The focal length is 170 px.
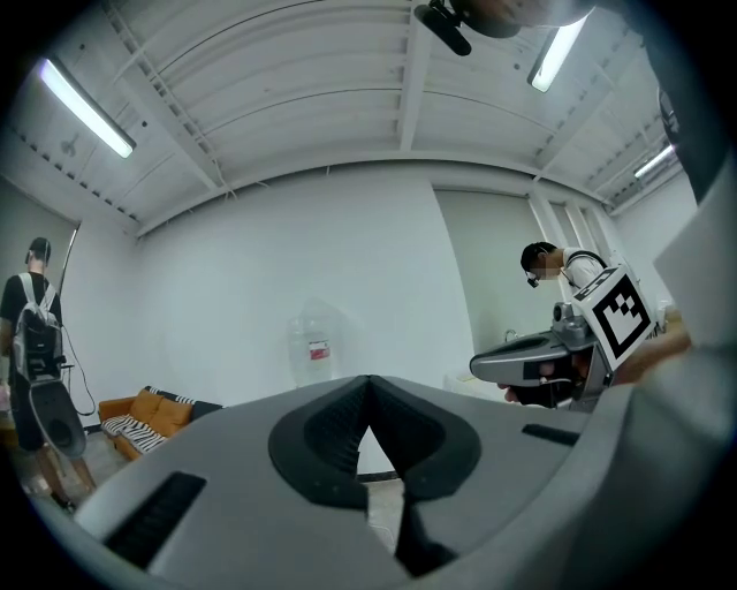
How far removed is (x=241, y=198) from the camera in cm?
149.1

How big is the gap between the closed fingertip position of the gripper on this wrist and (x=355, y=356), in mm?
1092

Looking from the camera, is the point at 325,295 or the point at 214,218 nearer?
the point at 325,295

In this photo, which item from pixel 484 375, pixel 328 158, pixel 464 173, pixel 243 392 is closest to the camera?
pixel 484 375

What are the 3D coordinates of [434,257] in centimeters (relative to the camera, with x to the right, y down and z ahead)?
(52.2, -26.5, 128.3)

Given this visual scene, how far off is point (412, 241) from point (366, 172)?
874 millimetres

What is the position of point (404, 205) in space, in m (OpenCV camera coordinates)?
(0.324, -0.746, 1.400)

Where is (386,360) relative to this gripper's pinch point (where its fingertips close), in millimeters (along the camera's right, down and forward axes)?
(120, 407, 1010)

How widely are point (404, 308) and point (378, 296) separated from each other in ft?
0.67

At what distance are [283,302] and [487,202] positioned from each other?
2.31m

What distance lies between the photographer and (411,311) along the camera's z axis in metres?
1.19

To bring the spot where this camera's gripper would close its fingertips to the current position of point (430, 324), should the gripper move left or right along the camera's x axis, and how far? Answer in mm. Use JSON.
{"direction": "right", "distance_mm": 432}

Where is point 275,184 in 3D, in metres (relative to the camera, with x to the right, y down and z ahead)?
(-0.942, -1.101, 1.508)

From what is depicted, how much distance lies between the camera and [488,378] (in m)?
0.15

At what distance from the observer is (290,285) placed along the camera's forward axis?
4.122 feet

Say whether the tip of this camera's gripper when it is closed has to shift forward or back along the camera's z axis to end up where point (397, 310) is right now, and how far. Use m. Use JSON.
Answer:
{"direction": "forward", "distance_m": 1.085}

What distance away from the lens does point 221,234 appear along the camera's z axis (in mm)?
1395

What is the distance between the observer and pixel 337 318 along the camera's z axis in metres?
1.19

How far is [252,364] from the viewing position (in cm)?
112.3

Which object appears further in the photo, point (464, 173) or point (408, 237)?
point (464, 173)

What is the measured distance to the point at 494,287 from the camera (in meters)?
1.39

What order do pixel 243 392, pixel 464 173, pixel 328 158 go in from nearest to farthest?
pixel 243 392 < pixel 328 158 < pixel 464 173

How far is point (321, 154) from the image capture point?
1.34m

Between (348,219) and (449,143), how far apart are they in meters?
1.35

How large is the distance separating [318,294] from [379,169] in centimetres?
134.1

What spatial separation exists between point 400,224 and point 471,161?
3.816ft

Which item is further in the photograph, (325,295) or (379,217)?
(379,217)
